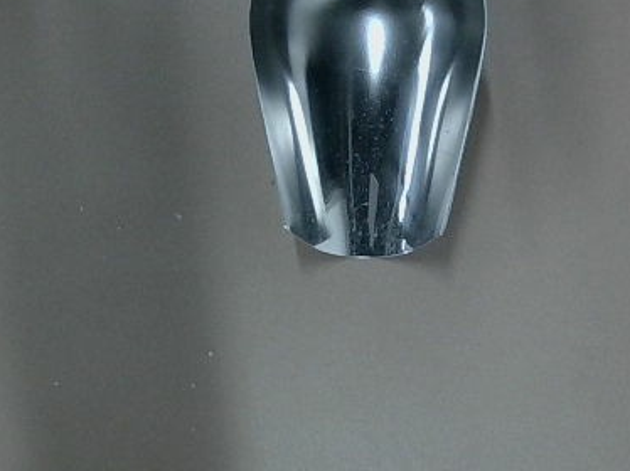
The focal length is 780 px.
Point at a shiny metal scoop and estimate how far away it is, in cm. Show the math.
Location: (366, 89)
Endpoints: (251, 47), (484, 47)
Span in the image = 484 - 251 = 233 px
Actual span ~ 9.4 cm
Distance from the camera = focal length * actual span / span in the image = 780 * 9.4 / 233 = 31.5 cm
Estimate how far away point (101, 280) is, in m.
0.35
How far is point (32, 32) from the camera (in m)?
0.35
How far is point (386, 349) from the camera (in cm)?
35.4
